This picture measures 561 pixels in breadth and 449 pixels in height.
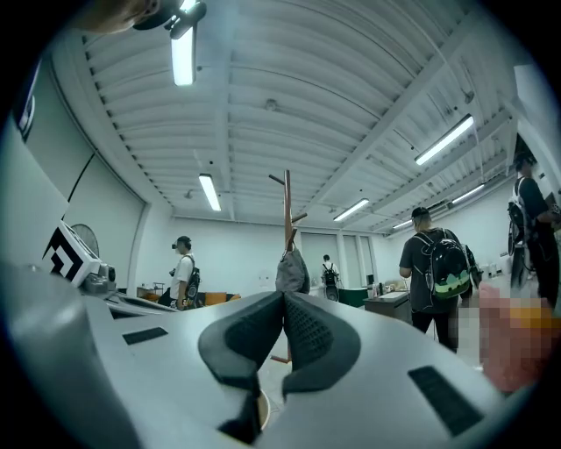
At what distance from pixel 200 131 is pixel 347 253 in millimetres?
6677

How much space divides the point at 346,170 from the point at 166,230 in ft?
18.063

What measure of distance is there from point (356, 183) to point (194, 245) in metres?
5.260

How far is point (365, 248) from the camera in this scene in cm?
606.3

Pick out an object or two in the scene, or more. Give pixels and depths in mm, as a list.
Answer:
- bag [291, 273]: 509 mm

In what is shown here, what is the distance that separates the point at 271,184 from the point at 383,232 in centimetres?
644.2

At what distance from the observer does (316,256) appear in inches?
209.32

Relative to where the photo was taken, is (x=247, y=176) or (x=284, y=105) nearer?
(x=284, y=105)

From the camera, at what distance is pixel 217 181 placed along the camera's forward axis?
2.907 m

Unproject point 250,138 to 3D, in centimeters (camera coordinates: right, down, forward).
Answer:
(-51.4, -144.9, 192.2)

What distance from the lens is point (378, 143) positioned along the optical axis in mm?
1624

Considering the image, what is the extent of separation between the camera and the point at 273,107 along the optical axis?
55.22 inches

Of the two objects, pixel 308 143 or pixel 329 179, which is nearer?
pixel 308 143

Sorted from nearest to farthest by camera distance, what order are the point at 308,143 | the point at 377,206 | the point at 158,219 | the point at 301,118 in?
the point at 301,118 < the point at 308,143 < the point at 158,219 < the point at 377,206

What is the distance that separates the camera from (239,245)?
4.475 m

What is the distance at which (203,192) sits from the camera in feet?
10.784

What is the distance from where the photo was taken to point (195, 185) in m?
2.960

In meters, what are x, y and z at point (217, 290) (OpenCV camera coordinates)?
(-2.066, 2.101, 3.821)
